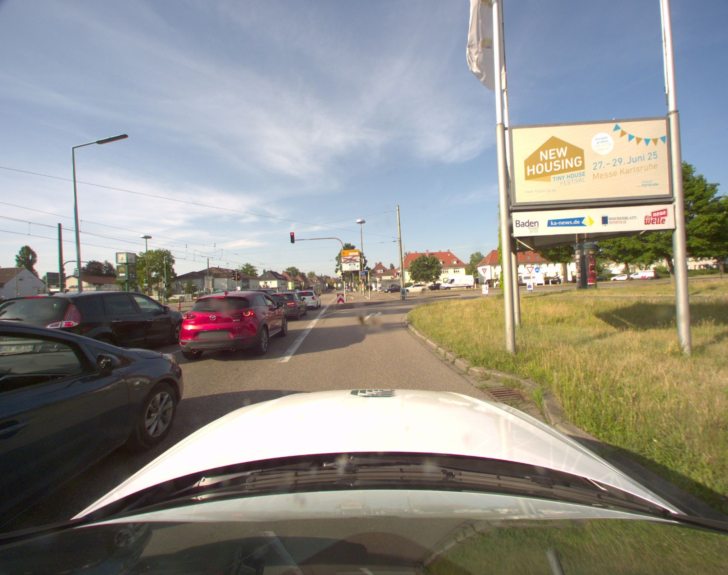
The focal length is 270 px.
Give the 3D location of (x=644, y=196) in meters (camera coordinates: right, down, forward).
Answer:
(5.21, -1.67, 5.15)

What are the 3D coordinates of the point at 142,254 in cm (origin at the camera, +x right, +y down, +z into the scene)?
(-6563, -904, 7876)

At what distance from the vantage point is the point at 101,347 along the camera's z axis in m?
2.29

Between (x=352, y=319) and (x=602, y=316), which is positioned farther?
(x=352, y=319)

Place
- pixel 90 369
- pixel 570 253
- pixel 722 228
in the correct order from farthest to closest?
1. pixel 570 253
2. pixel 722 228
3. pixel 90 369

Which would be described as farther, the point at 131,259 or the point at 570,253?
the point at 570,253

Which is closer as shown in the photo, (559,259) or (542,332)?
(542,332)

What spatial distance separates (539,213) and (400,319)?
784 centimetres

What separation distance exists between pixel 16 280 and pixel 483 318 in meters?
127

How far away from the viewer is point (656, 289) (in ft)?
61.5

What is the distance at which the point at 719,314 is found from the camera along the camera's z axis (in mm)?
8385

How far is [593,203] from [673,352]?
117 inches

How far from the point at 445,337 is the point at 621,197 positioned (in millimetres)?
4488

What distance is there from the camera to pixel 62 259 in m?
29.6

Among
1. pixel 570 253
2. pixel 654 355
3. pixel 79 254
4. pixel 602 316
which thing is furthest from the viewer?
pixel 570 253

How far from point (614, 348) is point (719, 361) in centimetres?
141

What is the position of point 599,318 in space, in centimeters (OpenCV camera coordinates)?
(749, 105, 886)

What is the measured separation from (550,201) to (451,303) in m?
13.1

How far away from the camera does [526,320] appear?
8611 mm

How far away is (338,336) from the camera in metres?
8.77

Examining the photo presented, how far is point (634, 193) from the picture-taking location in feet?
17.0

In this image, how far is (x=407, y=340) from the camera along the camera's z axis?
7693 mm

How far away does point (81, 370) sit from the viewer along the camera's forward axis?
223 cm
